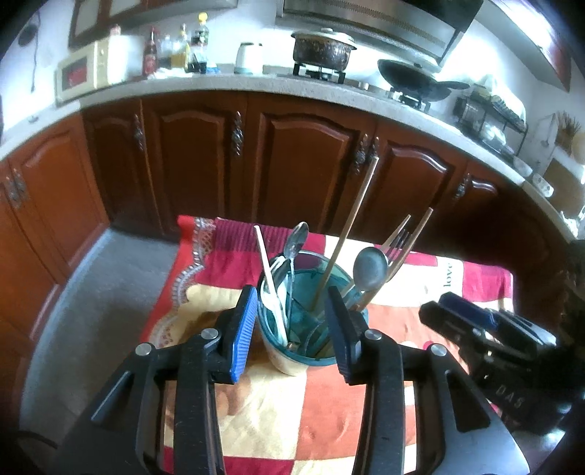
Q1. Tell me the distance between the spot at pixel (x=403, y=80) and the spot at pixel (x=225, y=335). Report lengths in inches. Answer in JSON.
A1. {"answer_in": 38.0}

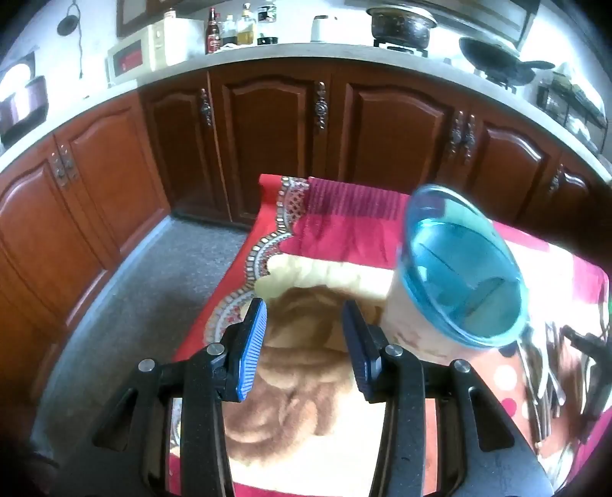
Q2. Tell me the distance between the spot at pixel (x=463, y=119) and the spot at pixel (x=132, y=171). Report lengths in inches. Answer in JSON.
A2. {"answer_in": 48.2}

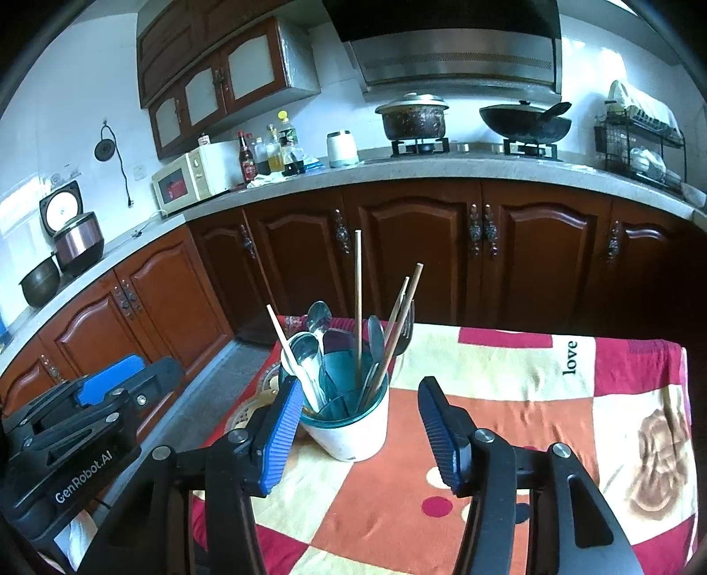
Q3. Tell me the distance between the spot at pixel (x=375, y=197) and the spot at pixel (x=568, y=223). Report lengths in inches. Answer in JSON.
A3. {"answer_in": 22.0}

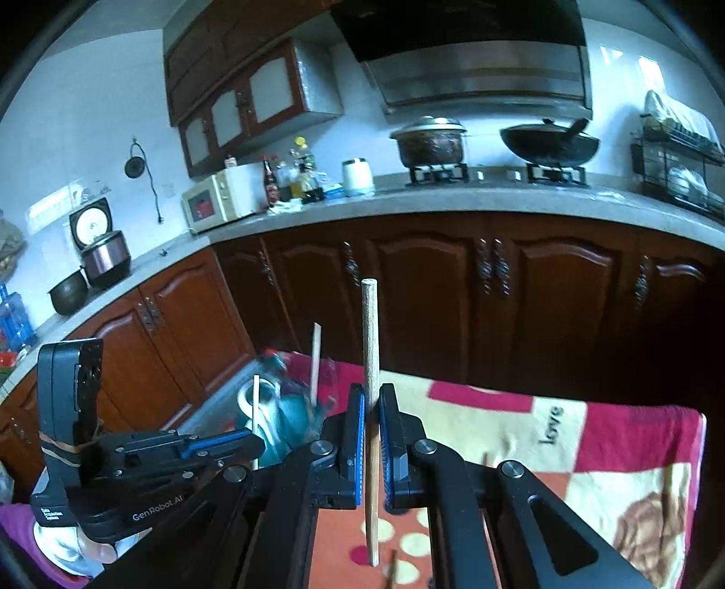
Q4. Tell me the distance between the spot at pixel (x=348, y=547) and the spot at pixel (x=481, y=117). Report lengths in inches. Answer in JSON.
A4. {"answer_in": 53.1}

